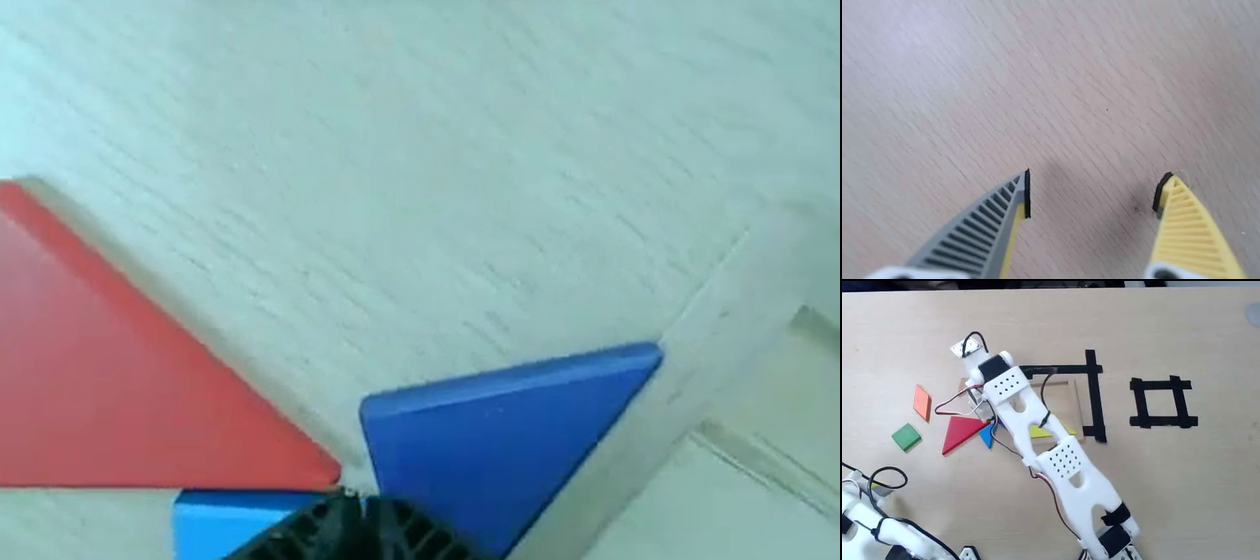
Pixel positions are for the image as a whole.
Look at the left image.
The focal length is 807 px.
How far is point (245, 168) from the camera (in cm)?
12.7
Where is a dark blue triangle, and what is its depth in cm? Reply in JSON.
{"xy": [507, 441], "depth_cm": 13.6}
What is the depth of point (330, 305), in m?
0.13
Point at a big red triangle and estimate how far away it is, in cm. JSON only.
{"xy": [70, 378], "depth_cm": 13.4}
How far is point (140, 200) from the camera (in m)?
0.13
